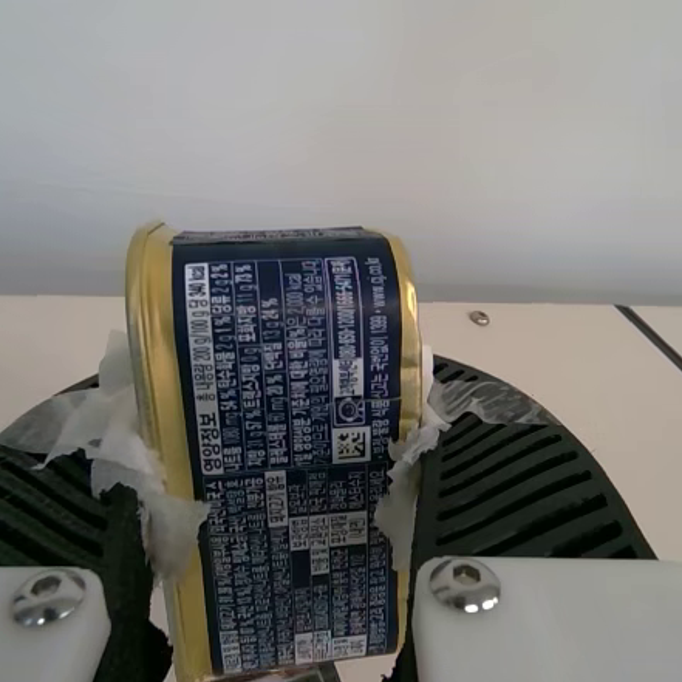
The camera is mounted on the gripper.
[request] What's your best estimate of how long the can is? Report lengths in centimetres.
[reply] 8.1
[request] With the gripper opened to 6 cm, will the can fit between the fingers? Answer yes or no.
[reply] yes
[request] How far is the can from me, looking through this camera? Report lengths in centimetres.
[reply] 10.4
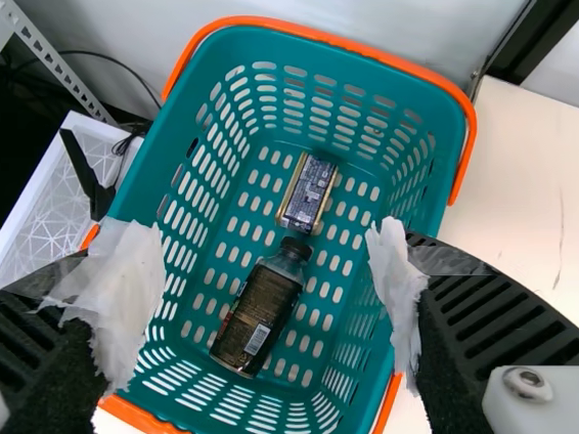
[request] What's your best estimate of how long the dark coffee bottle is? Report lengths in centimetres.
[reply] 16.6
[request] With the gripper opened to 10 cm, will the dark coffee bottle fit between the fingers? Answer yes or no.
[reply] yes
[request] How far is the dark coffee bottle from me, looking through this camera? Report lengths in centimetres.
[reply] 44.1
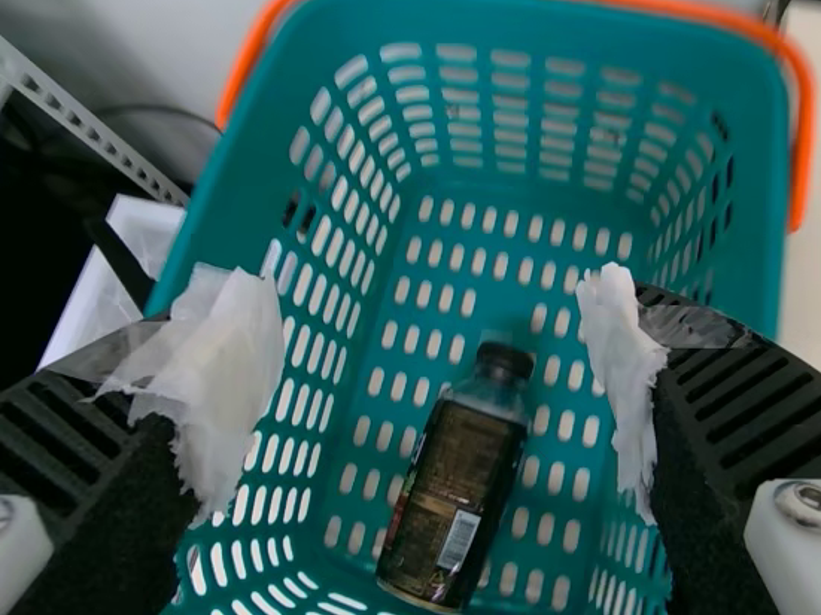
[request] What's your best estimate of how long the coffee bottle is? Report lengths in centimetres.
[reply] 16.2
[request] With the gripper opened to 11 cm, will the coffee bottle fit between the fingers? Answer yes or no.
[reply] yes
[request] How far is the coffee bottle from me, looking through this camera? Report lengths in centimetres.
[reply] 34.6
